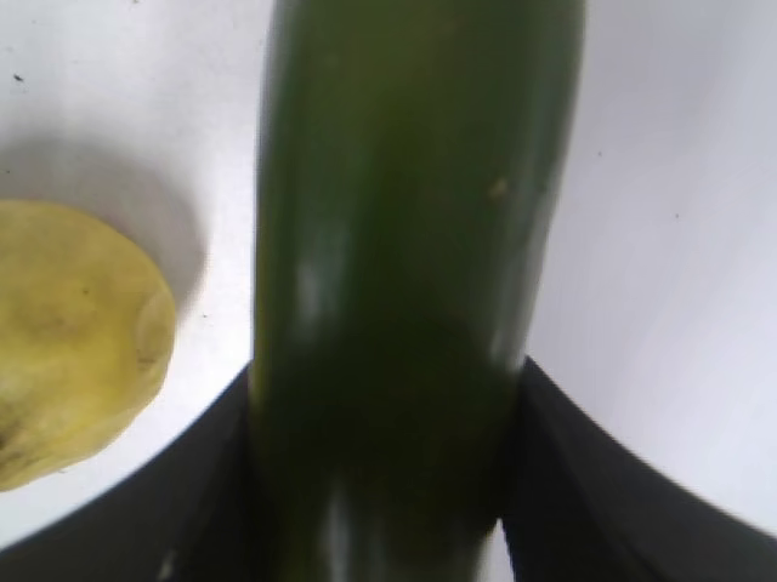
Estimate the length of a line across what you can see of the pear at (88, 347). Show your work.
Physical size ≈ 6.2 cm
Opposite edges: (88, 214), (88, 457)
Apparent size = 457 − 214 = 243 px
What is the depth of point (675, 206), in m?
0.184
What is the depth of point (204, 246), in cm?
17.9
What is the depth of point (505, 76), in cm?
6.8
